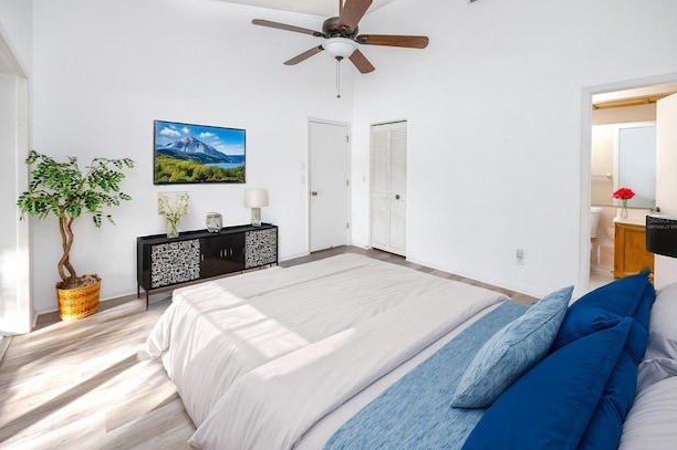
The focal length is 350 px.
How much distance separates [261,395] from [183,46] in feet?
13.5

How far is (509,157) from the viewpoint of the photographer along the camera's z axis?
3.92m

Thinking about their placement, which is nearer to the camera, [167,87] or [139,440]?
[139,440]

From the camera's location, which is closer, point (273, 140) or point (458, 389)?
point (458, 389)

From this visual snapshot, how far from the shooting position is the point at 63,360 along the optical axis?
8.00 ft

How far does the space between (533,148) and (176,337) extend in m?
3.73

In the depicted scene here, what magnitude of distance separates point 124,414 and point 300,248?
3.57 meters

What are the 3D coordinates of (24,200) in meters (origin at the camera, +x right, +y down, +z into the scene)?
(-2.41, -0.19, 2.67)

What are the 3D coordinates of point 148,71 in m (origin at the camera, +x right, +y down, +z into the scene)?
(-2.07, -1.67, 3.78)

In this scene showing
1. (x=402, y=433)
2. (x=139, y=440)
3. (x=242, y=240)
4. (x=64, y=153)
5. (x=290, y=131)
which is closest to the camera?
(x=402, y=433)

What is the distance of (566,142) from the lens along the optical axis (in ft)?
11.4

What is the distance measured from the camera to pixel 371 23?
5384 millimetres

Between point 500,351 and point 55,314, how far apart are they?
385 cm

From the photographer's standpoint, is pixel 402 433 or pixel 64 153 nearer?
pixel 402 433

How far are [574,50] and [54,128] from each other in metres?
4.98

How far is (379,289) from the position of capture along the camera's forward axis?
7.45 ft

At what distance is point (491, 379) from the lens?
1.04 m

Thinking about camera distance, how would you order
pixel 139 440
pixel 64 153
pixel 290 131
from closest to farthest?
pixel 139 440
pixel 64 153
pixel 290 131

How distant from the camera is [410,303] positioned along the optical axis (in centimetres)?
199

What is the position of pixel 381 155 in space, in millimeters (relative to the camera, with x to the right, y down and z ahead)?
(671, -1108, 5567)

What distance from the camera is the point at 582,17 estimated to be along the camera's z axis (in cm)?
328

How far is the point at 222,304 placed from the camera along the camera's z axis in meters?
2.02

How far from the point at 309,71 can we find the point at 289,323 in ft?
14.5
